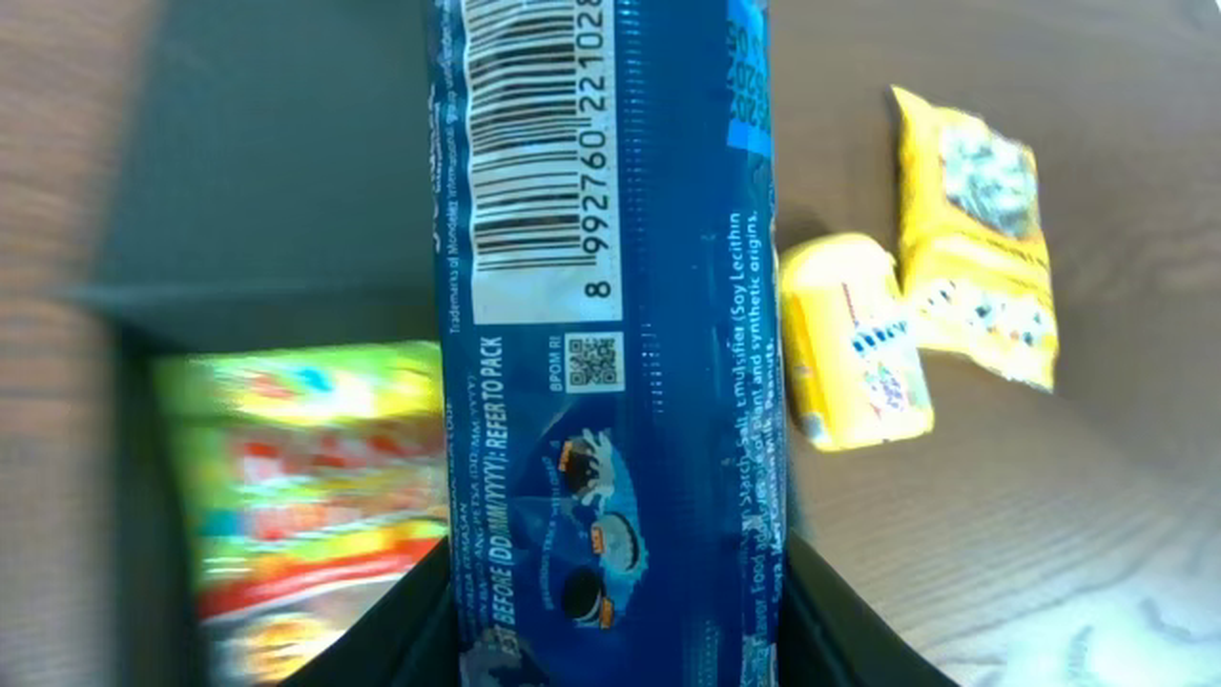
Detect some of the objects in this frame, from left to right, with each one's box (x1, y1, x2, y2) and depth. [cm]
- green and red packet: [158, 342, 448, 687]; 20.6 cm
- yellow bottle: [780, 233, 933, 450]; 25.9 cm
- yellow snack packet: [893, 88, 1059, 391]; 34.4 cm

